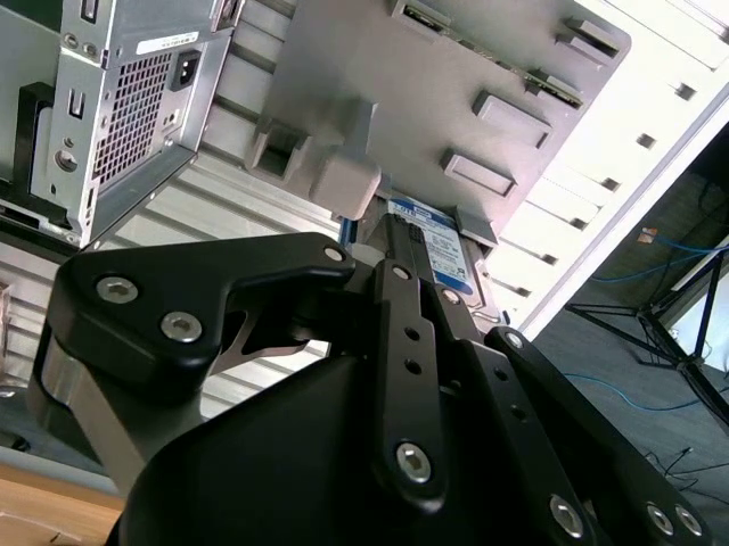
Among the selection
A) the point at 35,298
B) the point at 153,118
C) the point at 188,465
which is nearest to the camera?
the point at 188,465

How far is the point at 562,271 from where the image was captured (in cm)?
40.8

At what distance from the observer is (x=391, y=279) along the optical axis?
11.6cm

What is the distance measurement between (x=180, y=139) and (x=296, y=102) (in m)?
0.094

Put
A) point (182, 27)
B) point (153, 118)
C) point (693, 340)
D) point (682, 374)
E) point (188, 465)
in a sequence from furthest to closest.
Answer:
point (693, 340) → point (682, 374) → point (153, 118) → point (182, 27) → point (188, 465)

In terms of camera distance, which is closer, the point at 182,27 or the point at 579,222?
the point at 182,27

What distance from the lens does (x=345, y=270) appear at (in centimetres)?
11.4

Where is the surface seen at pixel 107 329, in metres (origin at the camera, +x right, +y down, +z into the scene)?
(-0.039, 0.009, 0.069)

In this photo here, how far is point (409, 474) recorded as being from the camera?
2.49 inches

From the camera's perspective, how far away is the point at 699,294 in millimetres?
1222

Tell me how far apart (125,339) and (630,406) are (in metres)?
1.882

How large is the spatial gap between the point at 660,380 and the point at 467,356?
5.816 ft

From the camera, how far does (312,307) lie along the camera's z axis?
111mm

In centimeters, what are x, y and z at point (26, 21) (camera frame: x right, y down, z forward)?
(-13.2, -9.8, 17.5)

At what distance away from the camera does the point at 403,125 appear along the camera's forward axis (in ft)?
1.109

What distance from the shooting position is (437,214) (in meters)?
0.357

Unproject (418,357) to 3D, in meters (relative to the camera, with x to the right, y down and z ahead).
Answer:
(0.011, 0.017, 0.089)

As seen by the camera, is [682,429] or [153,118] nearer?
[153,118]

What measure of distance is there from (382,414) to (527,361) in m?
0.057

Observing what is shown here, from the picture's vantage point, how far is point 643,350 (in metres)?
1.462

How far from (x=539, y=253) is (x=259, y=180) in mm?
251

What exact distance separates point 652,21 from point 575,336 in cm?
131.1

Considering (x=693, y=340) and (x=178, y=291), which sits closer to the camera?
(x=178, y=291)
